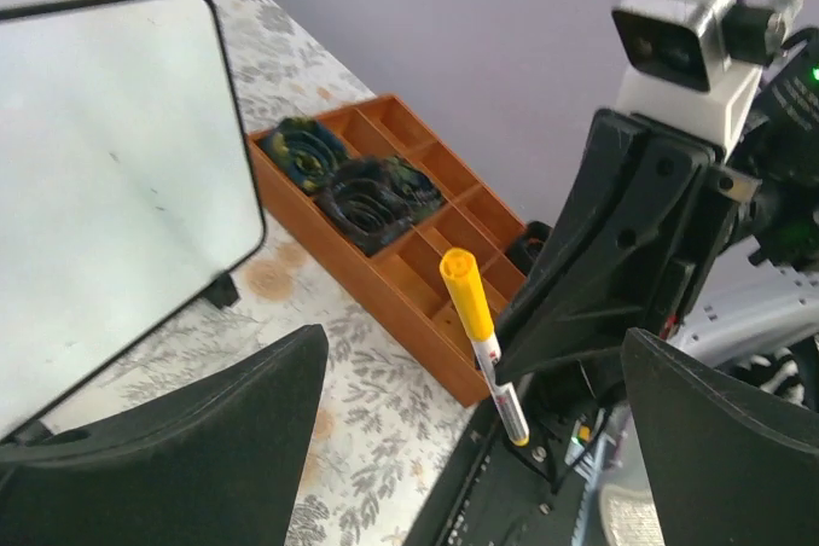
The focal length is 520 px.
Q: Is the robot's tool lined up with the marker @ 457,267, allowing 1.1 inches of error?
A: Yes.
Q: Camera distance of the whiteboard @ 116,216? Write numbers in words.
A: Thirteen inches.
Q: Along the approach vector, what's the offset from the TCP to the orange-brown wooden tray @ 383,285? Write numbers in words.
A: Nine inches.
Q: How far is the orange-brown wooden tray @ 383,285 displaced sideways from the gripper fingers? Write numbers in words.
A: Four inches left.
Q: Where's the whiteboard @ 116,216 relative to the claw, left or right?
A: Left.
